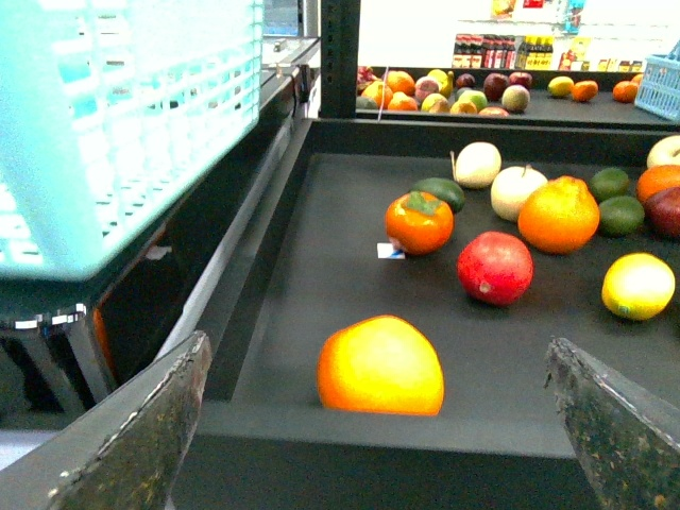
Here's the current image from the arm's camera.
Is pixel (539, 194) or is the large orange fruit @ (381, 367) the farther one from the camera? pixel (539, 194)
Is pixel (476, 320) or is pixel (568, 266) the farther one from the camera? pixel (568, 266)
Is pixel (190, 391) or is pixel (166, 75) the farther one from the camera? pixel (166, 75)
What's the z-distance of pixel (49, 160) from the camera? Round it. 17 centimetres
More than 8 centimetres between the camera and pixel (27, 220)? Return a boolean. true
